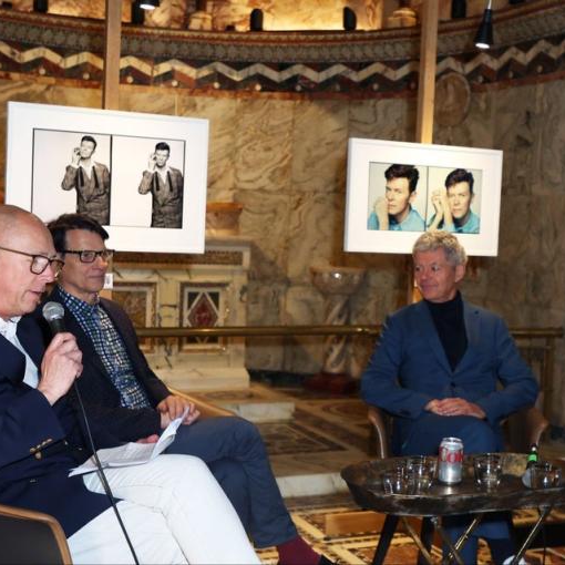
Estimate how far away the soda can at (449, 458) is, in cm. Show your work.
Edges: (453, 437), (449, 485)
True span: about 17.0 cm
Span in the image = sqrt((453 - 449)^2 + (485 - 437)^2) = 48 px
Focal length: about 1040 px
Distance from the camera = focal length * true span / span in the image = 1040 * 17.0 / 48 = 368.3 cm
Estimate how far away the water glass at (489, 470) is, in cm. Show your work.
Edges: (487, 453), (488, 488)
True span: about 12.4 cm
Span in the image = sqrt((488 - 487)^2 + (488 - 453)^2) = 35 px
Distance from the camera = focal length * true span / span in the image = 1040 * 12.4 / 35 = 368.5 cm
